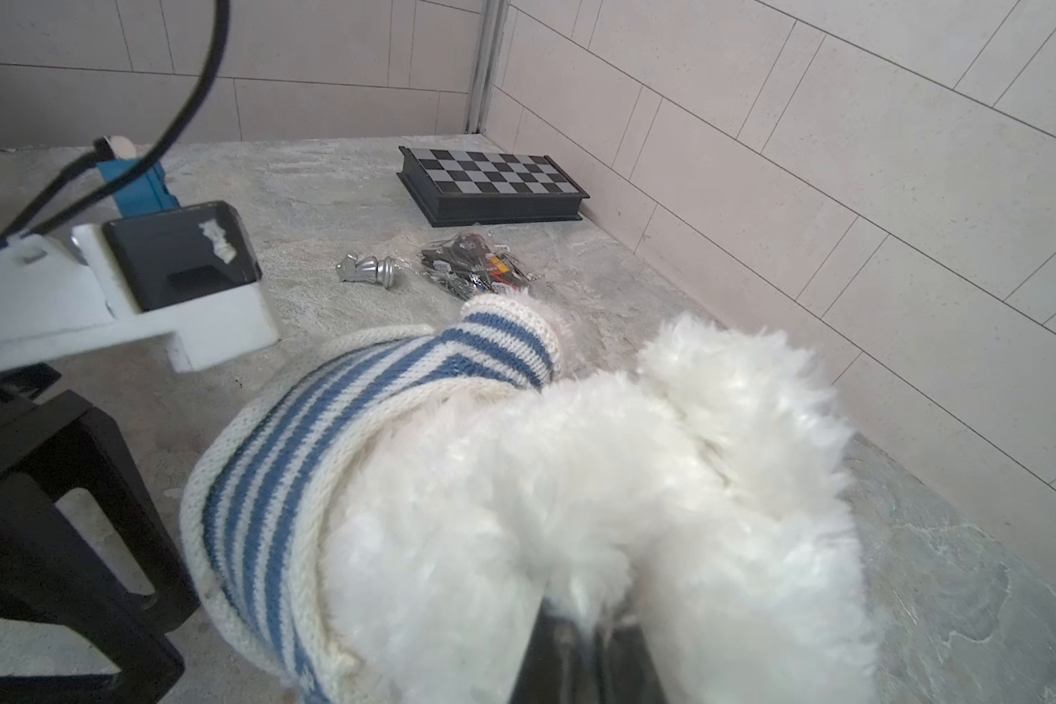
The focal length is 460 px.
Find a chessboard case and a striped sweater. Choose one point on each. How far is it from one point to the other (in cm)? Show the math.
Chessboard case: at (466, 186), depth ≈ 59.3 cm
Striped sweater: at (267, 479), depth ≈ 12.6 cm
Gap in the image plane ≈ 21.8 cm
Depth gap = 59.3 − 12.6 = 46.7 cm
Total distance = √(gap in the image plane² + depth gap²) = √(21.8² + 46.7²) = 51.5 cm
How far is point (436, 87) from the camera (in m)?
0.79
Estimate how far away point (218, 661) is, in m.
0.23
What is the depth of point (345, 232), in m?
0.51
